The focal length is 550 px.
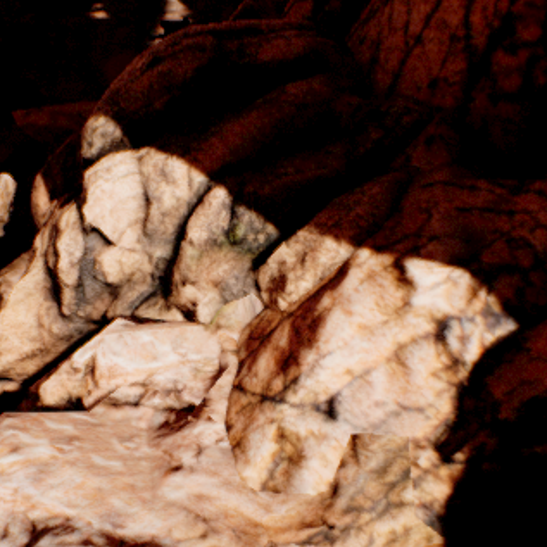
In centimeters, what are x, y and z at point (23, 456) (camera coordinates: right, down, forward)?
(-232, 169, 476)

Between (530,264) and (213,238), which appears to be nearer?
(530,264)

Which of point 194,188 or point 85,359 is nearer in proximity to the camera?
point 85,359

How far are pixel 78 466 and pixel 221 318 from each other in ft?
9.54

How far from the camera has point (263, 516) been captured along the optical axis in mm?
4805

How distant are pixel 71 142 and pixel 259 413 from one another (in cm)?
916

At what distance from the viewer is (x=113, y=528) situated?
4.28 m

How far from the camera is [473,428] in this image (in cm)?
522

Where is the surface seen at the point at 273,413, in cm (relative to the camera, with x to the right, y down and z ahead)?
(-1, 145, 551)

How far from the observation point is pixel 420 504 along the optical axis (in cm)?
479

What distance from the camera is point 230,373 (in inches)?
254

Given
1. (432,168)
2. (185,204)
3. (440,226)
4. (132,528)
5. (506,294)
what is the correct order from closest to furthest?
(132,528) → (506,294) → (440,226) → (432,168) → (185,204)

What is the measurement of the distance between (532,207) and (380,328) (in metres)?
2.03

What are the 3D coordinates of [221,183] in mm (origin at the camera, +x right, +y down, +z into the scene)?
(-686, -1087, 7376)

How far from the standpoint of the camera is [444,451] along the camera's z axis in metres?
5.09

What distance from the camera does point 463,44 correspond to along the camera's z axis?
745 cm

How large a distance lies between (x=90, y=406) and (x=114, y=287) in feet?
6.19

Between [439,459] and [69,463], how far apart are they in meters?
3.47

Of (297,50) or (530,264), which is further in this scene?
(297,50)

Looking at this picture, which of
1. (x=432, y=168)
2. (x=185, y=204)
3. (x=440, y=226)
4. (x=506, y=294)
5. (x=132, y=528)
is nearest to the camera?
(x=132, y=528)

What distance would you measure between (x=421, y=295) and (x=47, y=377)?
461cm

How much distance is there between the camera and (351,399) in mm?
5366

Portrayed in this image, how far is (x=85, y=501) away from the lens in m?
4.47
